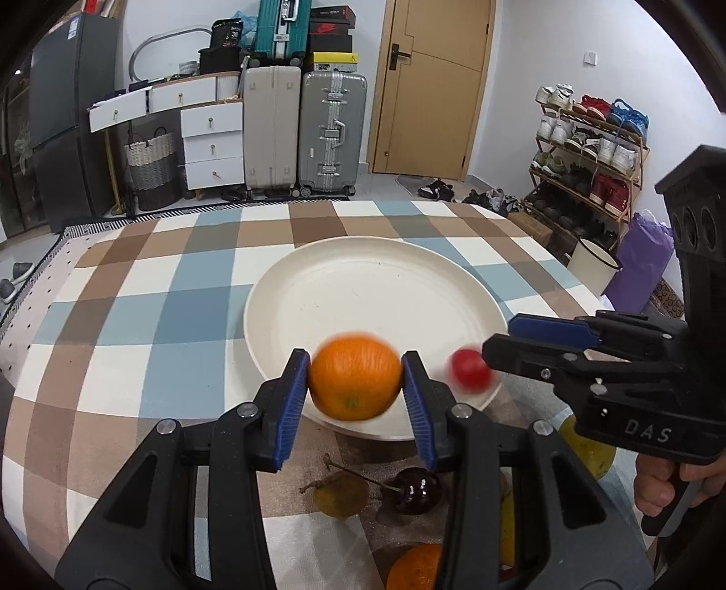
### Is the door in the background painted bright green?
No, the door in the background is tan, not bright green.

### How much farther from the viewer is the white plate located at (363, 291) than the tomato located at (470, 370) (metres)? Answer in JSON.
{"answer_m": 0.09}

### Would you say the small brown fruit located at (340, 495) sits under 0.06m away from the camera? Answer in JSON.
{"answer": false}

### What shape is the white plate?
The white plate is round.

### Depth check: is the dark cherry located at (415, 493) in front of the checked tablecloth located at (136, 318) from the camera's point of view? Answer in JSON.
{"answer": true}

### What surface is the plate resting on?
A table with a checked tablecloth

